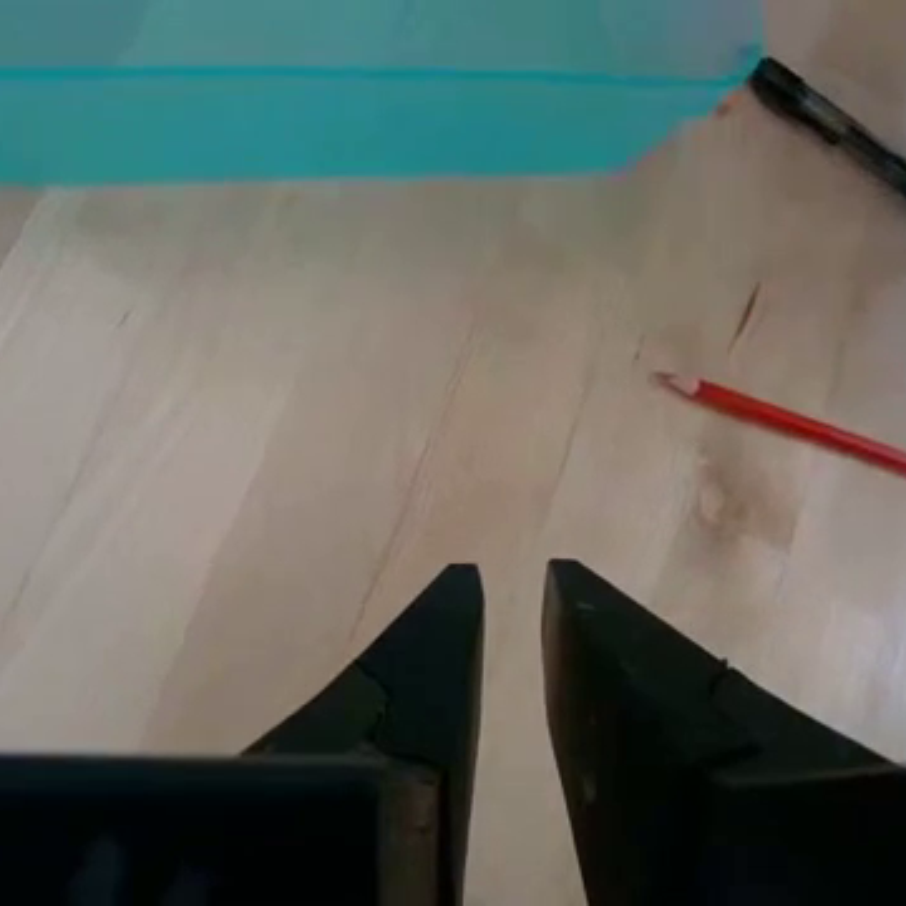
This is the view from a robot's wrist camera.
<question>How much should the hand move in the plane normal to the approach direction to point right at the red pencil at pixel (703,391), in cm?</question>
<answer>You'd move 9.0 centimetres to the right and 2.4 centimetres down.</answer>
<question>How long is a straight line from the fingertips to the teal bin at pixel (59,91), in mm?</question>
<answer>173 millimetres away.</answer>
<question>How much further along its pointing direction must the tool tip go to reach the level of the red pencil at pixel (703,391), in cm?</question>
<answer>Something like 19.9 centimetres.</answer>
